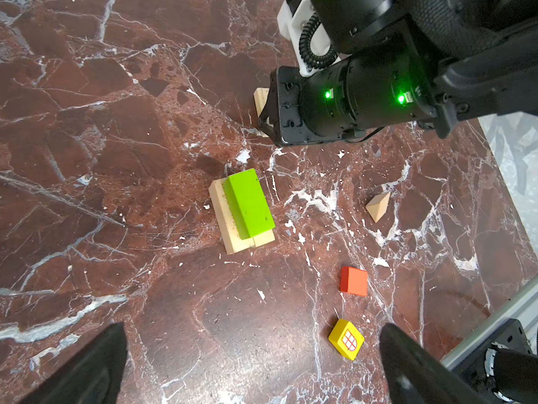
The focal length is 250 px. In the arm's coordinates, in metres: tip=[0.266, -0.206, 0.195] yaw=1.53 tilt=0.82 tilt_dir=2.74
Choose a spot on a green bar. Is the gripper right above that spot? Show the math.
Green bar: at (247, 204)
Going straight down, the gripper lands at: (188, 299)
Error right in the picture ~ 0.044 m
Error up in the picture ~ 0.086 m
Picture right, in the arm's axes = (cos(yaw), sin(yaw)) = (cos(1.53), sin(1.53)) = (0.041, 0.999)
Picture up, in the arm's axes = (-sin(yaw), cos(yaw)) = (-0.999, 0.041)
Move = error right * picture right + error up * picture up = 0.044 * (0.041, 0.999) + 0.086 * (-0.999, 0.041) = (-0.084, 0.047) m
New position = tip + move = (0.266, -0.206) + (-0.084, 0.047) = (0.182, -0.159) m
Distance to move = sqrt((-0.084)**2 + 0.047**2) = 0.096 m
Lined up (within 0.02 m)? 0.096 >= 0.02, so no
